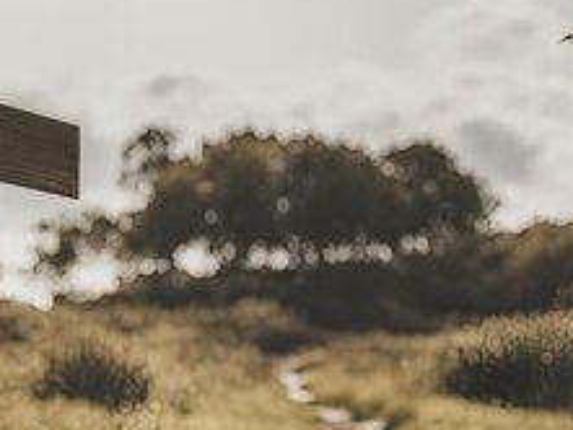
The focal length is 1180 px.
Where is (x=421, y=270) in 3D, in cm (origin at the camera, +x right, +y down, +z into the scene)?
(485, 205, 4357)

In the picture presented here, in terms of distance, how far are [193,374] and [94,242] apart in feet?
164

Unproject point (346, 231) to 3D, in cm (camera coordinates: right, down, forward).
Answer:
(271, 81, 5529)

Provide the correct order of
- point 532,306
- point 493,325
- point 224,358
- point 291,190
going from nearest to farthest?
point 493,325 → point 224,358 → point 532,306 → point 291,190

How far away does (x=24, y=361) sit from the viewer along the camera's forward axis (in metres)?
11.9

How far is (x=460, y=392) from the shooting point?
13496mm

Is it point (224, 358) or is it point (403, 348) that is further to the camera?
point (403, 348)

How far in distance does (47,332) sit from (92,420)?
24.5 feet

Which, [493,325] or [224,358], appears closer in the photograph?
[493,325]

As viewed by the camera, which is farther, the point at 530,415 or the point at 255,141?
the point at 255,141

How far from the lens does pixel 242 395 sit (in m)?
14.7

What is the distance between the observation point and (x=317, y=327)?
37248 millimetres

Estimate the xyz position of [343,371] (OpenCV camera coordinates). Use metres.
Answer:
(0.99, 2.76, 20.82)

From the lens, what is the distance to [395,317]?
37.5 metres

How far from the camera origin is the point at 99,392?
36.0ft

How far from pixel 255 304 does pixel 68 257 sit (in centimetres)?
3003

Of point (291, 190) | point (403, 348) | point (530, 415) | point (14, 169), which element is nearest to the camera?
point (14, 169)

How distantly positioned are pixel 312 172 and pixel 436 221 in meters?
8.64

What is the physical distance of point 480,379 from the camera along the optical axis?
517 inches

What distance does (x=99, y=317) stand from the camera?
2727cm

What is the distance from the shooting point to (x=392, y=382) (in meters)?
16.6

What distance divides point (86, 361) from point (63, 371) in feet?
0.90

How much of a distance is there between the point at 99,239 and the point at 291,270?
53.1 ft
